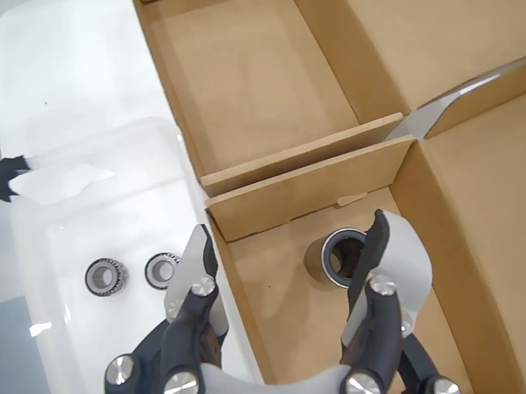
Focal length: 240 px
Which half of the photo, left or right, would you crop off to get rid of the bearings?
Left
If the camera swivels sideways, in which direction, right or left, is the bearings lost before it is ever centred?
Right
